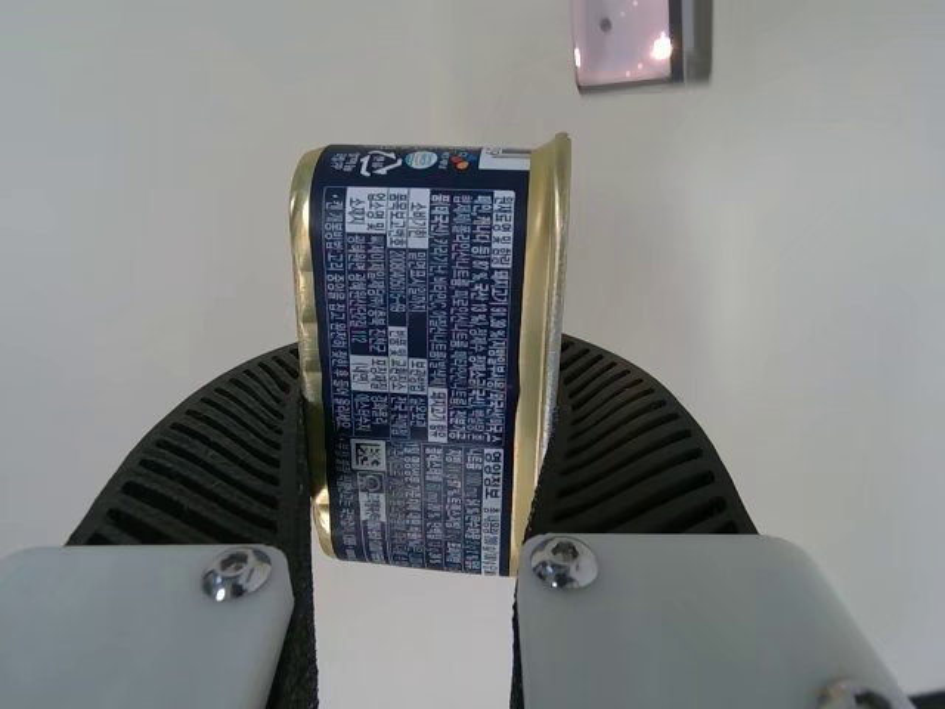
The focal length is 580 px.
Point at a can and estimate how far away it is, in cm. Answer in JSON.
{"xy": [428, 250], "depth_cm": 9.1}
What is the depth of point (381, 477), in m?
0.10
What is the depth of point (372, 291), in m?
0.09
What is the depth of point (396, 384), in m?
0.10
